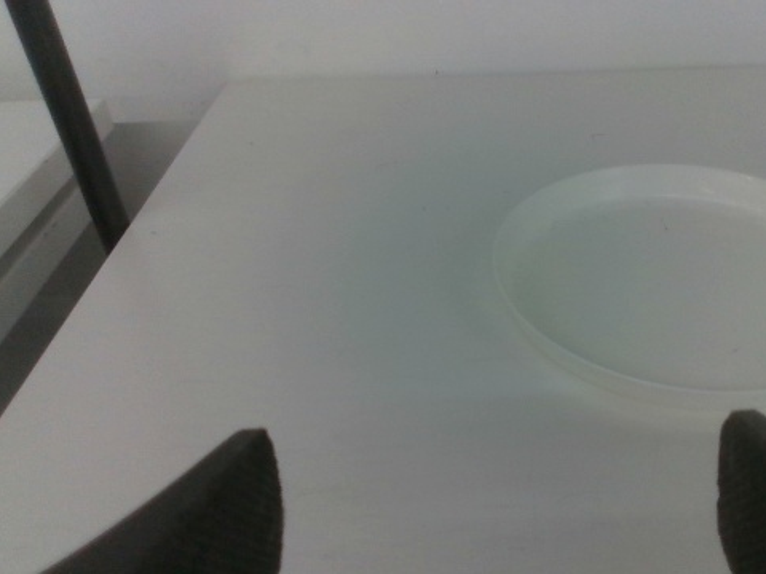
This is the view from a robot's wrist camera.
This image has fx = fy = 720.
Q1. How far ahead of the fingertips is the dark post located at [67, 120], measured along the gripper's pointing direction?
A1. 11 inches.

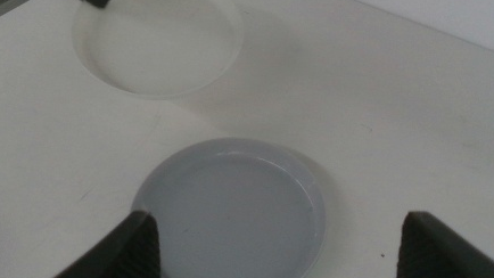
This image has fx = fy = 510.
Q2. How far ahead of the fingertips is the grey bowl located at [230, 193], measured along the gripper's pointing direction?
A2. 14 inches.

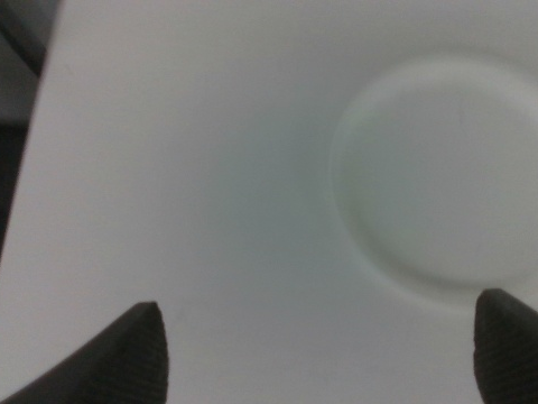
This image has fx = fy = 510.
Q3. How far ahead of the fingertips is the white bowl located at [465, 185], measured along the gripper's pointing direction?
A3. 10 inches.

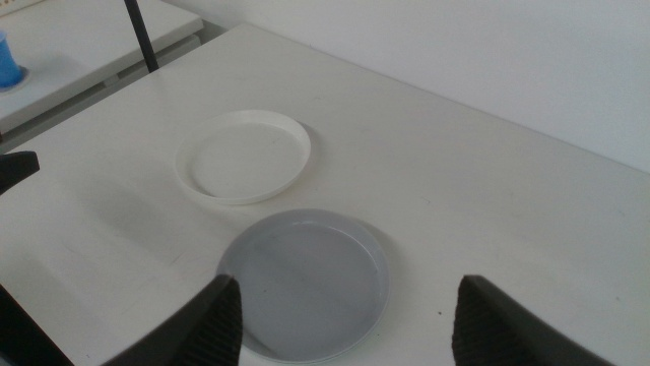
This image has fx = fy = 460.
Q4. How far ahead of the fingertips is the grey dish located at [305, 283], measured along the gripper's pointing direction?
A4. 13 inches.

